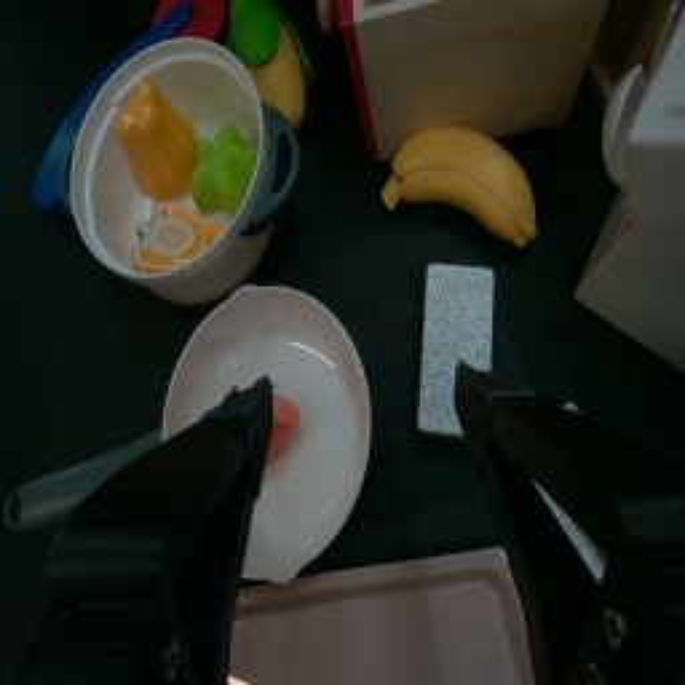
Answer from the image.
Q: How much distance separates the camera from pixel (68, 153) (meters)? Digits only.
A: 0.270
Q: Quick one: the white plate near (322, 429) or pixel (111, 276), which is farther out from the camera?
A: pixel (111, 276)
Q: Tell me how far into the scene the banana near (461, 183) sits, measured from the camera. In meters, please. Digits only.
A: 0.256
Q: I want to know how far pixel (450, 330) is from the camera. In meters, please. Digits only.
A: 0.248
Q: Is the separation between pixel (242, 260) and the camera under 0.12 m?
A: Nope.
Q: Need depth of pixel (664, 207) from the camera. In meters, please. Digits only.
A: 0.168
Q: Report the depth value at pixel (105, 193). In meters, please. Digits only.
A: 0.266
